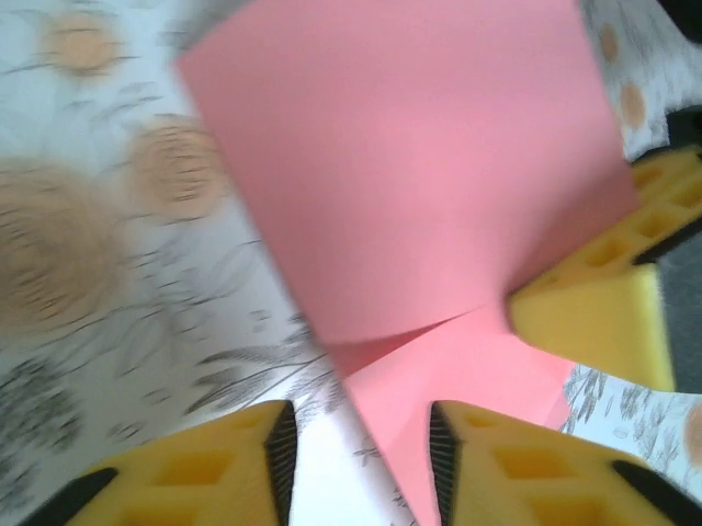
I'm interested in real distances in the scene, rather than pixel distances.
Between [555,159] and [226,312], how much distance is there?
0.10 m

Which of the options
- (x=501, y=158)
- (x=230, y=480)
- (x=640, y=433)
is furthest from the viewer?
(x=640, y=433)

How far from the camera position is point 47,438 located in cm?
10.0

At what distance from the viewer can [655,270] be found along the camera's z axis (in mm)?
93

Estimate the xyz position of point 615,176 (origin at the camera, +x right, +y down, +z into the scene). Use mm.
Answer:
(72, -24, 117)

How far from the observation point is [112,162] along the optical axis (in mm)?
110

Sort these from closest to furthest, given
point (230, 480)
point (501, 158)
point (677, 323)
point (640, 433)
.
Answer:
point (230, 480) → point (677, 323) → point (501, 158) → point (640, 433)

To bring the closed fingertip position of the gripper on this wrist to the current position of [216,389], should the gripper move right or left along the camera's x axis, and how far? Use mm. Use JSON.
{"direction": "left", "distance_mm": 41}

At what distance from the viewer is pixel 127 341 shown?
4.31 inches

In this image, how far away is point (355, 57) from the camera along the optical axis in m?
0.11

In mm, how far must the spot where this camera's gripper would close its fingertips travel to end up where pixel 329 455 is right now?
52

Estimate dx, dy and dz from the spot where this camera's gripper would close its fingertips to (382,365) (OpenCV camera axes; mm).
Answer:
(6, -4, 33)

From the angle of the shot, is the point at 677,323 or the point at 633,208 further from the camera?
the point at 633,208

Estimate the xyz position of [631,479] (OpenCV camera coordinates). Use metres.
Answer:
(0.038, 0.030, 0.058)

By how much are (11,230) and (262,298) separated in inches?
2.49

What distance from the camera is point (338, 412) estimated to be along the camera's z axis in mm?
140

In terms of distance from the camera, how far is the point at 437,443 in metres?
0.09

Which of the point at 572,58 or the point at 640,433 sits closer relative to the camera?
the point at 572,58

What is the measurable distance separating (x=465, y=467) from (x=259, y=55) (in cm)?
11.0

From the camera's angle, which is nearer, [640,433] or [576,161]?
[576,161]

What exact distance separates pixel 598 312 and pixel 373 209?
6.3 cm

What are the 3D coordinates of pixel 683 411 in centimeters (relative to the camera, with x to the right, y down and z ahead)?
(20.4, 9.2, 26.2)

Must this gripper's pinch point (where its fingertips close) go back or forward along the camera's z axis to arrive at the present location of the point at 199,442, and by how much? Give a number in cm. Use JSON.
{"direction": "back", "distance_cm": 2.3}

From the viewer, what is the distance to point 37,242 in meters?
0.10

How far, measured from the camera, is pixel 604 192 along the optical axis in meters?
0.12

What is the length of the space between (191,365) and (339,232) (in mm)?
55

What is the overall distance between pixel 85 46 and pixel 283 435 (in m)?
0.11
